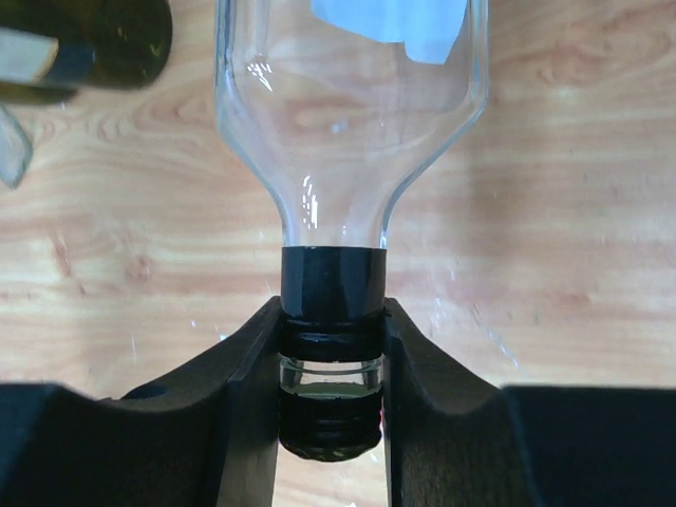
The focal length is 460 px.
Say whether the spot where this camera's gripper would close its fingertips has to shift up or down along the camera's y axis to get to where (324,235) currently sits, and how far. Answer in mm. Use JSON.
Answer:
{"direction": "up", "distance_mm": 23}

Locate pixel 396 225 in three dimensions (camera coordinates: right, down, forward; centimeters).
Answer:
(3.0, -1.4, 23.1)

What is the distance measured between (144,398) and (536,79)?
0.625 feet

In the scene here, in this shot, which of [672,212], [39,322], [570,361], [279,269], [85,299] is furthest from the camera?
[39,322]

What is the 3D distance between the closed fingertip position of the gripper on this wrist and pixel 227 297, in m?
0.16

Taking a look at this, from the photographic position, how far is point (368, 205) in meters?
0.12

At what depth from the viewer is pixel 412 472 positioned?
0.244 feet

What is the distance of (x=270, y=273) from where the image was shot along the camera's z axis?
0.899 feet

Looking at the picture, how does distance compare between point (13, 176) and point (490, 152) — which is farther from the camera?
point (13, 176)

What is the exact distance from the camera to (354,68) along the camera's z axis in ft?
0.36

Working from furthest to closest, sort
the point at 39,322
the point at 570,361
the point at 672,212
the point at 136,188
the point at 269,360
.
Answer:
the point at 39,322, the point at 136,188, the point at 570,361, the point at 672,212, the point at 269,360

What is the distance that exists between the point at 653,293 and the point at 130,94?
31.5cm

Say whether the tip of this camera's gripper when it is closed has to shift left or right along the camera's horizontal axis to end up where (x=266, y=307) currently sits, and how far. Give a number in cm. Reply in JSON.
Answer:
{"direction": "left", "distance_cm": 2.0}

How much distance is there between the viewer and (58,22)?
21.7 centimetres

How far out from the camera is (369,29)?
0.10 m

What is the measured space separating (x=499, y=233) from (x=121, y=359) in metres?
0.30

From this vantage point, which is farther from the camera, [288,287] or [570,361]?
[570,361]

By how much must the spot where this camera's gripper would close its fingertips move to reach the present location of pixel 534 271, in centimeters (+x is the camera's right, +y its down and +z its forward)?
(9.1, -1.0, 5.5)

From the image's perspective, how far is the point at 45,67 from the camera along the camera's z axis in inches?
8.84

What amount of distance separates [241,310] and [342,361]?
183 millimetres

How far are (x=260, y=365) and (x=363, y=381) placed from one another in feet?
0.10

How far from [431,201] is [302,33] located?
0.13 metres

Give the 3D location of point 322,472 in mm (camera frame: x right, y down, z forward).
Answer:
(-9, 138, 285)

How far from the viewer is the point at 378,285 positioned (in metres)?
0.12

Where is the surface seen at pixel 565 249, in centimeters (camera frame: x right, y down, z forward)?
(10.1, -0.2, 19.6)

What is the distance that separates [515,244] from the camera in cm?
20.6

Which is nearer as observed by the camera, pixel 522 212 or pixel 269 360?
pixel 269 360
